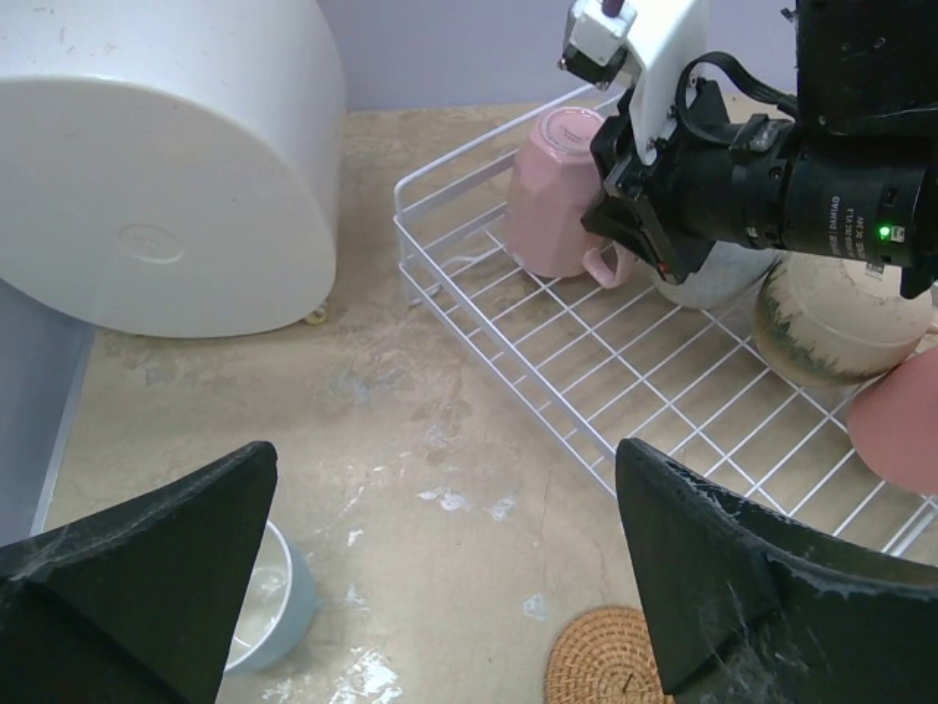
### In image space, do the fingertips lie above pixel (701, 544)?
yes

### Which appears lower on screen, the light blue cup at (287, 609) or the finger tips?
the light blue cup at (287, 609)

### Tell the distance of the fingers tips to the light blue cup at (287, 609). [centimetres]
approximately 22.6 cm

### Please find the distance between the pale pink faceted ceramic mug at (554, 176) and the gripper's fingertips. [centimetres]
approximately 28.5 cm

